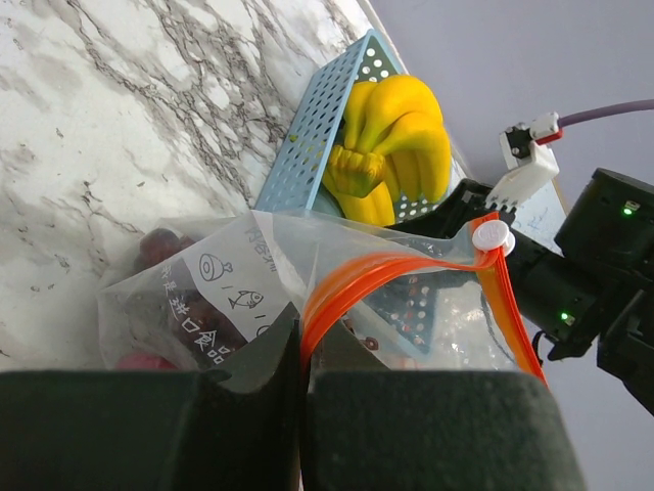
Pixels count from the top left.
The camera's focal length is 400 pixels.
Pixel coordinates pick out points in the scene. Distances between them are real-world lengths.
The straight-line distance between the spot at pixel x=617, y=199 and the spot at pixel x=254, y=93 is 31 cm.
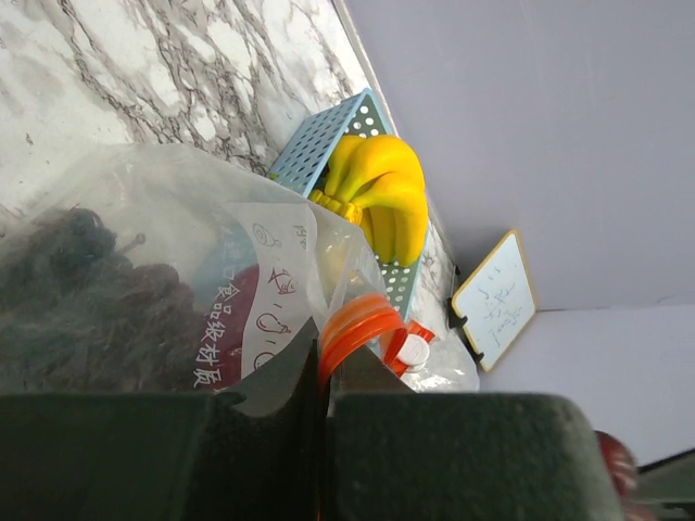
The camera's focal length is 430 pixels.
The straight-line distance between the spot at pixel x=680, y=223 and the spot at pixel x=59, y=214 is 92 cm.
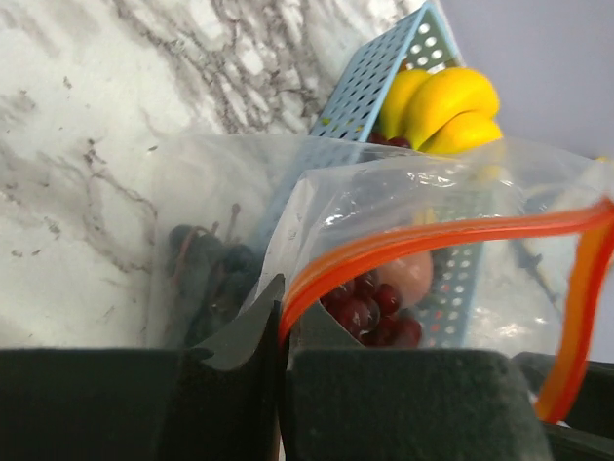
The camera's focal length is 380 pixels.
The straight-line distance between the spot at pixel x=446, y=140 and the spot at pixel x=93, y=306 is 28 cm.
